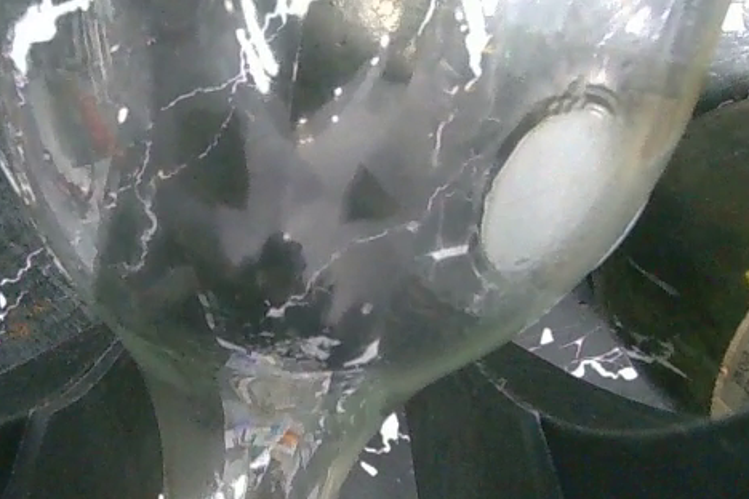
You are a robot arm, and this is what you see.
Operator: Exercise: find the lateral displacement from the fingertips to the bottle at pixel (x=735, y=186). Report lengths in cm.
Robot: right by 8.3cm
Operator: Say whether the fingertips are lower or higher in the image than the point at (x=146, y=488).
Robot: higher
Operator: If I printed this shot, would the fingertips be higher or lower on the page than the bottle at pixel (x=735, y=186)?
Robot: lower
